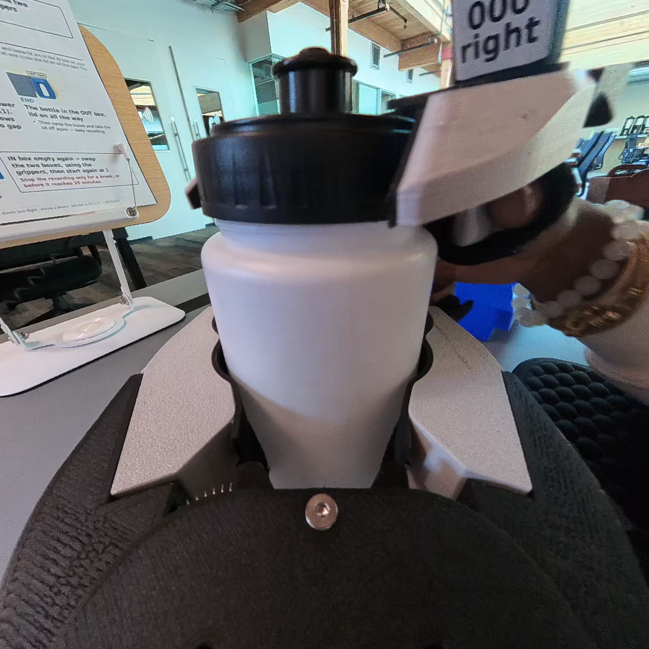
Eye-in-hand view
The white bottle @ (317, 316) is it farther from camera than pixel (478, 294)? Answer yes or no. no
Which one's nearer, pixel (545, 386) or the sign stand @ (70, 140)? Pixel (545, 386) is closer.
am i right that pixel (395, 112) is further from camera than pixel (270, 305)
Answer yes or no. yes
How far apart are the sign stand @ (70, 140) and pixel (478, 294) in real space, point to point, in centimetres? ~53.0 centimeters
